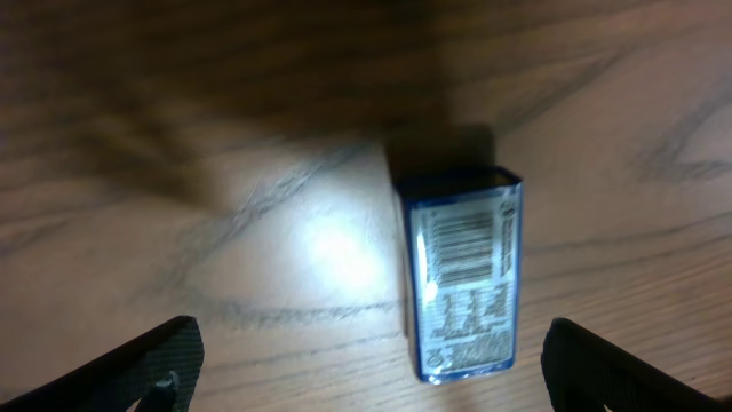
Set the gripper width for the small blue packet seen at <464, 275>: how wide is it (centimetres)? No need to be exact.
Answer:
4 centimeters
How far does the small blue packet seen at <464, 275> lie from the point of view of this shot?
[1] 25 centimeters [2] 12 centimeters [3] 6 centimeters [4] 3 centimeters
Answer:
2
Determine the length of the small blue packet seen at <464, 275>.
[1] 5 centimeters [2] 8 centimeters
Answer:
2
